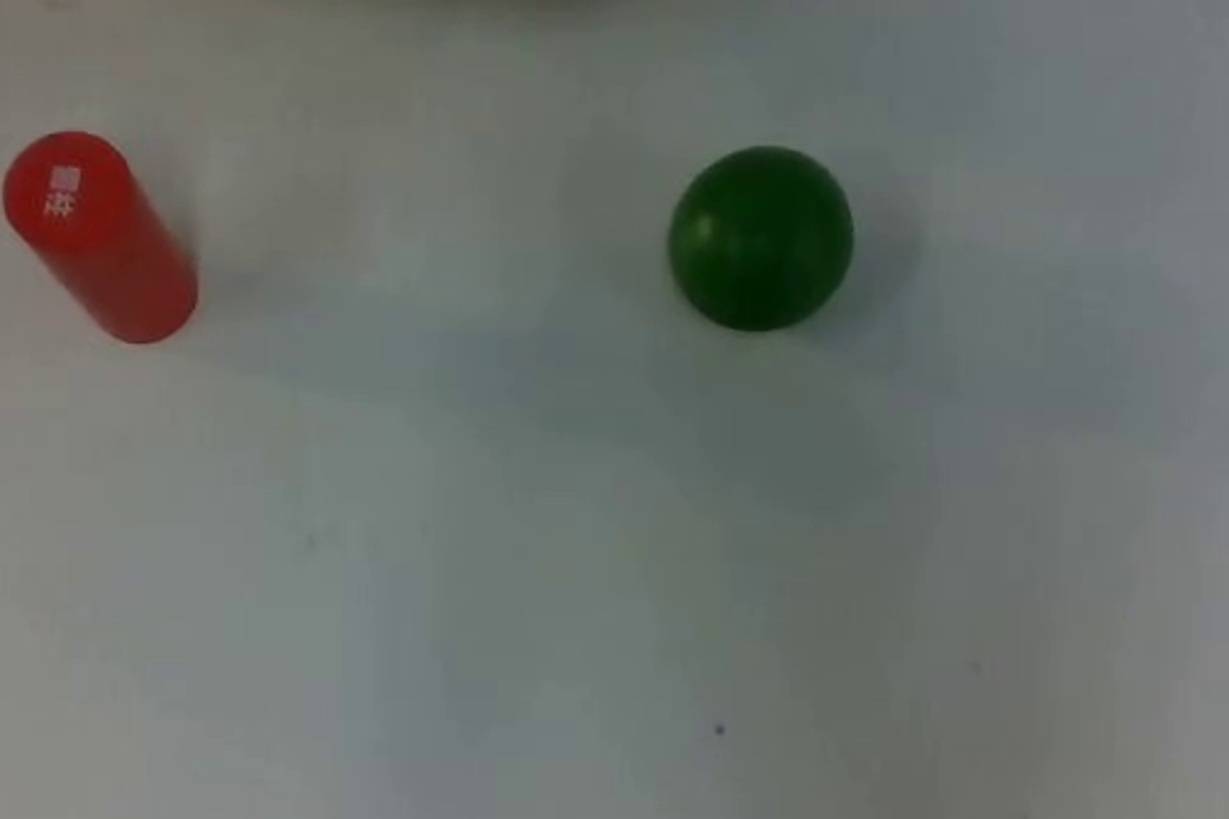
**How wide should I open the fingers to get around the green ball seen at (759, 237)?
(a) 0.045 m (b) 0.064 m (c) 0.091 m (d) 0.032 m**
a

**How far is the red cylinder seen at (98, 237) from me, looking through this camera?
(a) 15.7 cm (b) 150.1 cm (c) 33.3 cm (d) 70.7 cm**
c

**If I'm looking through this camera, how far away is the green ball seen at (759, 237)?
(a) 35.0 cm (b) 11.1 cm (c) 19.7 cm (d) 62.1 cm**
a

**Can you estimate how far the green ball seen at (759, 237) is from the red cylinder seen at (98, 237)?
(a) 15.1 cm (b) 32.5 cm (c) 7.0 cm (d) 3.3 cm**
a

